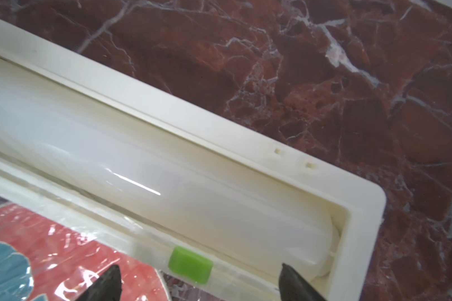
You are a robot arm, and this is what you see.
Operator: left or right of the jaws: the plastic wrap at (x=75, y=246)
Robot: Left
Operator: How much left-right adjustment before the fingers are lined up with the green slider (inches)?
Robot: Left 0.2 inches
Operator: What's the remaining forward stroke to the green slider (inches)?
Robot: 0.2 inches
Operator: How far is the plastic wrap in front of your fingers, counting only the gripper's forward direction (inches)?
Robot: 2.1 inches
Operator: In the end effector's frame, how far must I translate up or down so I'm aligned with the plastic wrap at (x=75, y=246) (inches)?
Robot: Down 1.8 inches
